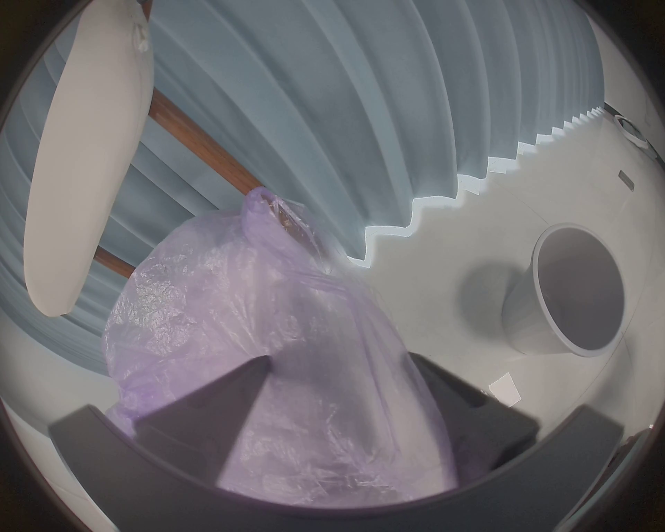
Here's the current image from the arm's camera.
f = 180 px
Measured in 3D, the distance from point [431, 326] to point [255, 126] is 59 centimetres.
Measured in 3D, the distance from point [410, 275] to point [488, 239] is 27 centimetres.
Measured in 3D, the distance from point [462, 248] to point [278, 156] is 54 centimetres.
